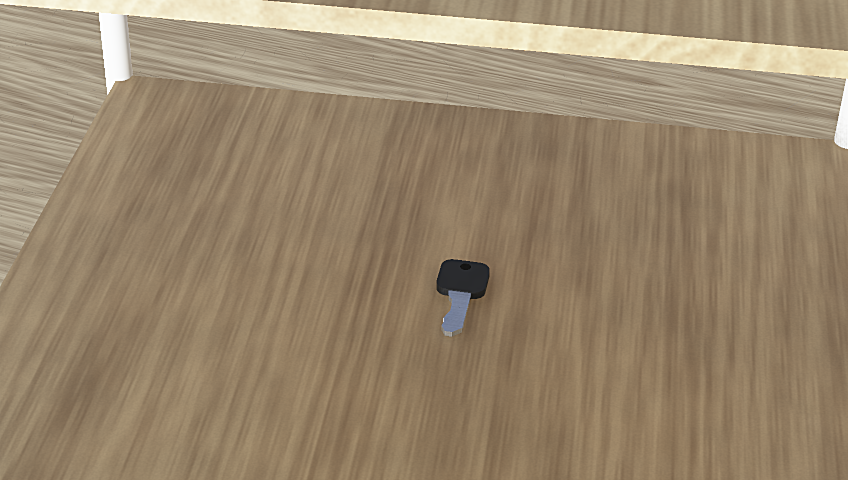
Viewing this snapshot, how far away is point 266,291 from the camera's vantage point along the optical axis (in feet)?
1.98

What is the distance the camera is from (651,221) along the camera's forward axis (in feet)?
2.11

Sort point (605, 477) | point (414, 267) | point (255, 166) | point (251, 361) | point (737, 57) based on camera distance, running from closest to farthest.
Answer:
point (737, 57) → point (605, 477) → point (251, 361) → point (414, 267) → point (255, 166)

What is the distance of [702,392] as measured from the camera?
564 millimetres

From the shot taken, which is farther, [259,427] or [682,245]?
[682,245]

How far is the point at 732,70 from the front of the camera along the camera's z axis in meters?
2.86

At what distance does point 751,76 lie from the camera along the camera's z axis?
9.345 feet

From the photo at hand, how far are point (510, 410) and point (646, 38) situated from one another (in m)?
0.24

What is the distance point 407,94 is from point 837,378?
7.320ft

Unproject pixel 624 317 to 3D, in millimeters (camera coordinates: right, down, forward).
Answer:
(72, 28, 596)

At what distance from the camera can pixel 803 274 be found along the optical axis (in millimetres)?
618

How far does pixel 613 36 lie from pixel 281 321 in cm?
27.9

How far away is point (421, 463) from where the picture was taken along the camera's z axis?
1.751ft

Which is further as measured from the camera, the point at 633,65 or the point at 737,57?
the point at 633,65

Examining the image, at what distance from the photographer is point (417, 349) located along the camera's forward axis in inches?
22.80

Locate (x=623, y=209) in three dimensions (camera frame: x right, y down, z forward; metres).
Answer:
(0.078, -0.012, 0.650)

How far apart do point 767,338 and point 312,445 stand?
0.552ft

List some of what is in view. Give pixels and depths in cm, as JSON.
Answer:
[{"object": "key", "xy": [460, 290], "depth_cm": 60.1}]
